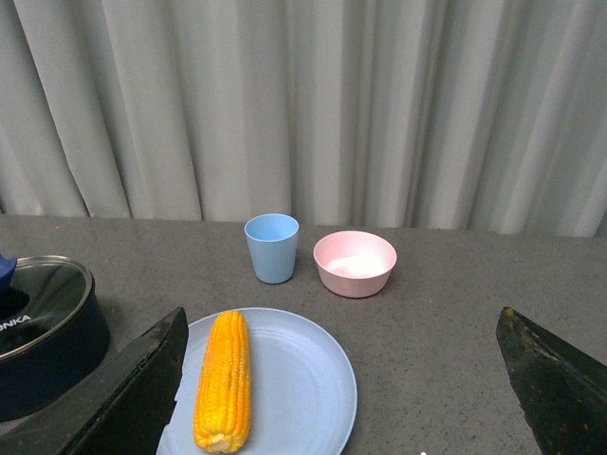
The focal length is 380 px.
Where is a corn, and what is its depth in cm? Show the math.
Location: (223, 379)
Edges: (199, 381), (251, 382)
Size in pixels = √((251 - 199)² + (382 - 381)²) = 52 px
Real size ≈ 5.0 cm
Depth = focal length · real size / size in pixels = 380 · 5.0 / 52 = 36.5 cm
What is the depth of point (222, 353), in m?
0.39
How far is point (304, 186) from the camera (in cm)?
71.1
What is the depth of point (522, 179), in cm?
64.6
